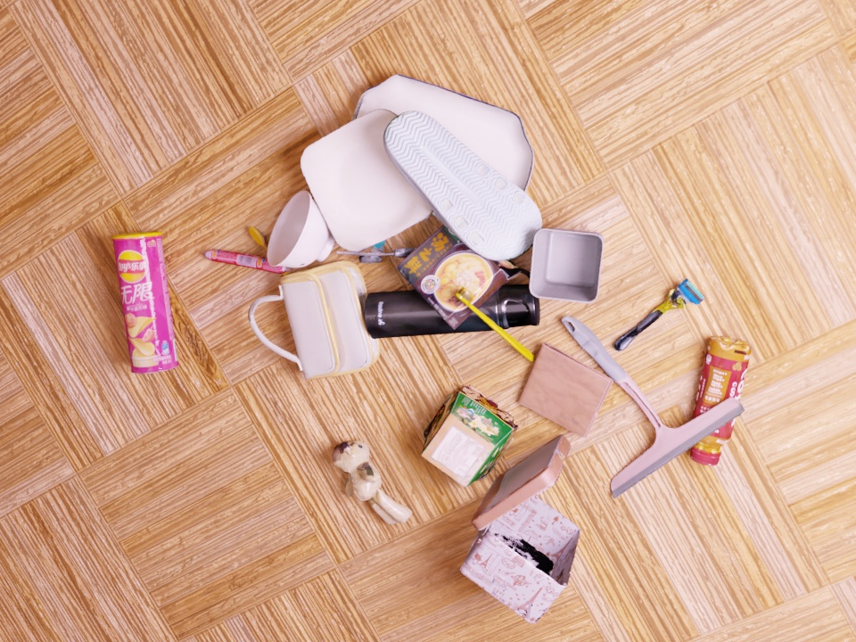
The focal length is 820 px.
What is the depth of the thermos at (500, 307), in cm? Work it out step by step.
Edges: (364, 316), (539, 305)
True size across the line of sight ≈ 25.0 cm
Size in pixels = sqrt((539 - 364)^2 + (316 - 305)^2) = 175 px
Depth = focal length * true size / size in pixels = 820 * 25.0 / 175 = 117.1 cm
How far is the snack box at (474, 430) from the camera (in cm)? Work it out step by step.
Edges: (492, 401), (441, 471)
True size across the line of sight ≈ 12.4 cm
Size in pixels = sqrt((492 - 441)^2 + (471 - 401)^2) = 87 px
Depth = focal length * true size / size in pixels = 820 * 12.4 / 87 = 116.9 cm
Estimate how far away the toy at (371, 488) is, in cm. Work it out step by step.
Edges: (340, 443), (393, 524)
True size across the line of sight ≈ 14.8 cm
Size in pixels = sqrt((393 - 340)^2 + (524 - 443)^2) = 97 px
Depth = focal length * true size / size in pixels = 820 * 14.8 / 97 = 125.1 cm
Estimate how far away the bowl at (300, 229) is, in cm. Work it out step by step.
Edges: (300, 190), (300, 268)
True size across the line of sight ≈ 11.2 cm
Size in pixels = 268 - 190 = 78 px
Depth = focal length * true size / size in pixels = 820 * 11.2 / 78 = 117.7 cm
